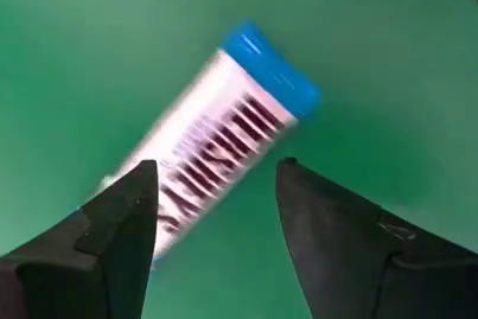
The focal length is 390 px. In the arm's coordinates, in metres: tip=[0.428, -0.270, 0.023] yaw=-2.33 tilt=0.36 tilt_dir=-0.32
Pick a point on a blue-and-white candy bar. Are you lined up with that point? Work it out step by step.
Blue-and-white candy bar: at (218, 133)
Where the gripper would land: (221, 170)
Error right in the picture ≈ 0.000 m
Error up in the picture ≈ 0.012 m
Picture right, in the arm's axes = (cos(yaw), sin(yaw)) = (cos(-2.33), sin(-2.33)) = (-0.688, -0.725)
Picture up, in the arm's axes = (-sin(yaw), cos(yaw)) = (0.725, -0.688)
Move = error right · picture right + error up · picture up = 0.000 · (-0.688, -0.725) + 0.012 · (0.725, -0.688) = (0.009, -0.008) m
New position = tip + move = (0.428, -0.270) + (0.009, -0.008) = (0.437, -0.278) m
Length of the move = √(0.009² + (-0.008)²) = 0.012 m
Lined up (within 0.02 m)? 0.012 < 0.02, so yes
